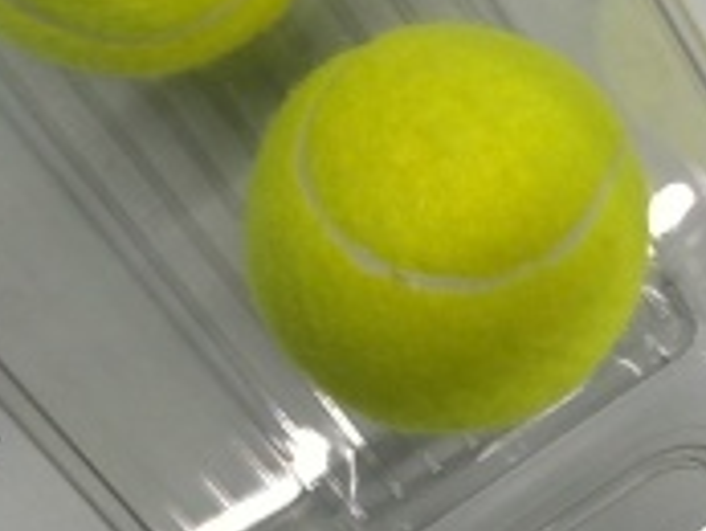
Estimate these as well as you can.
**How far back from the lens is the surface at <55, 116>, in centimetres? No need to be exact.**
18 cm

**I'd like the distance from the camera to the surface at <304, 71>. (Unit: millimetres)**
180 mm

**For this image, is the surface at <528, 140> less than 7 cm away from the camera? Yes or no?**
no

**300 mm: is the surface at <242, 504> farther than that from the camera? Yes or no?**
no

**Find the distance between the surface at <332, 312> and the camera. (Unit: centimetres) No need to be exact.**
12 cm

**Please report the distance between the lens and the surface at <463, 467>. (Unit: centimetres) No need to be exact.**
20 cm

